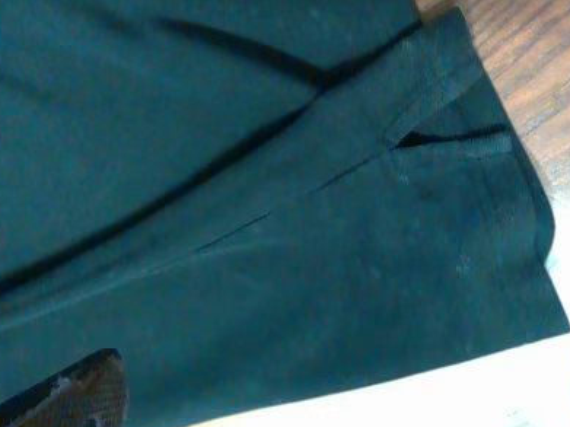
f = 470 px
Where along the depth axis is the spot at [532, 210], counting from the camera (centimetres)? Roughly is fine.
Approximately 19 cm.
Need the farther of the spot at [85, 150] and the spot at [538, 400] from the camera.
The spot at [85, 150].
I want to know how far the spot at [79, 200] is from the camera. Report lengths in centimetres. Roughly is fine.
Approximately 27 cm.
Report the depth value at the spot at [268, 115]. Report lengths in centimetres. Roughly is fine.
Approximately 22 cm.
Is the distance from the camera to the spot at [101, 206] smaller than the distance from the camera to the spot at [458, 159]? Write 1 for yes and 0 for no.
0
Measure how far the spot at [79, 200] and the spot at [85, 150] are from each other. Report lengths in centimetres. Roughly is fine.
Approximately 3 cm.
